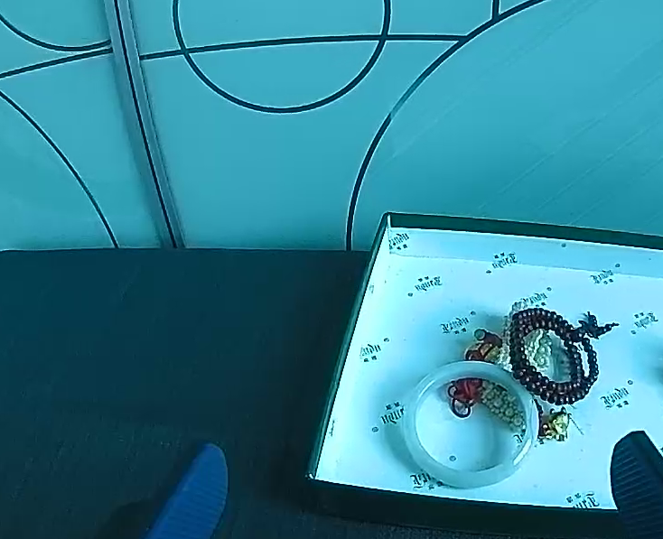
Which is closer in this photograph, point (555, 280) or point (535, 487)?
point (535, 487)

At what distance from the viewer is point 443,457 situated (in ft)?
0.86

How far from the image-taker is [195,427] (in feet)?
0.97

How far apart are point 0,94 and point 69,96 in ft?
0.26

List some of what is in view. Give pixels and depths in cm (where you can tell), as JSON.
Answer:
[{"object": "dark red bead bracelet", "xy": [555, 356]}, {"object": "pale jade bangle", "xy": [473, 423]}, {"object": "small gold charm", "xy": [556, 423], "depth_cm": 26.4}]

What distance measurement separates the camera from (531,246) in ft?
1.19

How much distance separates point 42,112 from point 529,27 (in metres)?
0.38

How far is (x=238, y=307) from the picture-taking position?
1.220ft

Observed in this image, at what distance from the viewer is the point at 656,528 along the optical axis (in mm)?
77

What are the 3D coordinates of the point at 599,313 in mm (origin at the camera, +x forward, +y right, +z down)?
(328, 172, 28)

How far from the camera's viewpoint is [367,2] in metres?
0.33

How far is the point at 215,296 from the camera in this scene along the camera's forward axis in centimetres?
38.2

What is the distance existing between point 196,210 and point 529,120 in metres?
0.27

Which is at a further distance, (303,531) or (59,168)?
(59,168)

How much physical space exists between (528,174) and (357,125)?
0.13 meters

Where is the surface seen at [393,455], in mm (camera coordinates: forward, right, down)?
(268, 30, 94)

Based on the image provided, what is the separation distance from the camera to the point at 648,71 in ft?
1.03

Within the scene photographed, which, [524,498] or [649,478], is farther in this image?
[524,498]
